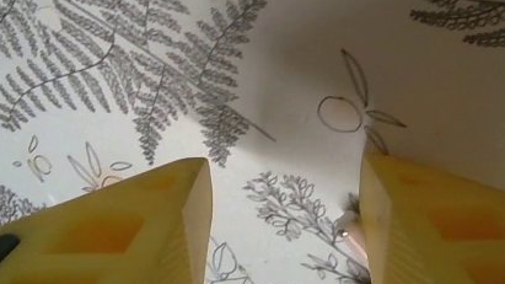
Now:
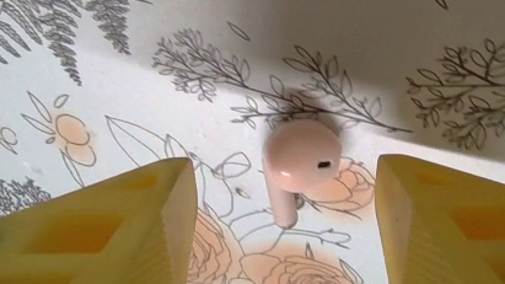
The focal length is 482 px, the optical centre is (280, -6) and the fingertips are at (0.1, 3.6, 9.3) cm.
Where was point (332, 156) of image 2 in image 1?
out of view
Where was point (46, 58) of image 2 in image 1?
[124, 126]
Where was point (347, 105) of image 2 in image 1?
out of view
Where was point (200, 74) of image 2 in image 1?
[292, 216]
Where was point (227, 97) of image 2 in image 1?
[309, 245]
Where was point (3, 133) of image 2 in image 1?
[37, 159]
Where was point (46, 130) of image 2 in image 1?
[88, 180]
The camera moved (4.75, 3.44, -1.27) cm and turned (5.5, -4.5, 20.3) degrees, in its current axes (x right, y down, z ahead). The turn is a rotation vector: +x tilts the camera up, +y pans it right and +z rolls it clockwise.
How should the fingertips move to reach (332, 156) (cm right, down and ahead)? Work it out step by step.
Match in image 1: out of view, so can't triangulate
Estimated depth ≈ 10.4 cm
Right of the camera = (x - centre x) × depth / focal length = (332 - 280) × 10.4 / 482 = 1.1 cm
Down from the camera = (y - centre y) × depth / focal length = (156 - (-6)) × 10.4 / 482 = 3.5 cm
From the fingertips = (right, down, depth) - fingertips = (1.1, 3.5, 10.4) - (0.1, 3.6, 9.3) = (1.0, -0.1, 1.1) cm
Would the fingertips close on that exact spot? maybe
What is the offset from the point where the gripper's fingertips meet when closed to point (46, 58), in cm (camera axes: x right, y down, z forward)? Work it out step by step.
Match in image 1: (124, 126)
Lens distortion: small
Without the rotation = (124, 126) rotated by (-5.5, 4.5, -20.3) degrees = (223, 214)
Parallax in x = 223 - 46 = 177 px
Pixels from centre = 223 - 280 = -57 px
Depth = (focal length × move right - pixels from centre × move ahead) / parallax = (482 × 4.75 - (-57) × (-1.27)) / 177 = (2289.5 - 72.39) / 177 = 2217.11 / 177 = 12.5 cm
Right of the camera = (x - centre x) × depth / focal length = (46 - 280) × 12.5 / 482 = -6.1 cm
Down from the camera = (y - centre y) × depth / focal length = (58 - (-6)) × 12.5 / 482 = 1.7 cm
From the fingertips = (right, down, depth) - fingertips = (-6.1, 1.7, 12.5) - (0.1, 3.6, 9.3) = (-6.2, -1.9, 3.2) cm
Would the fingertips close on that exact spot? no
